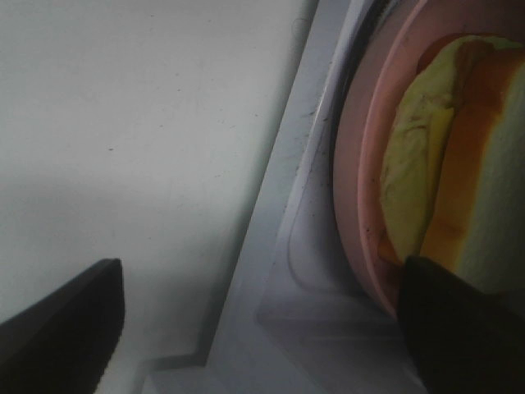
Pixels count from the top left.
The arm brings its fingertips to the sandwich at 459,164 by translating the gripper 4.2 inches right, 0.1 inches up and 4.1 inches forward.
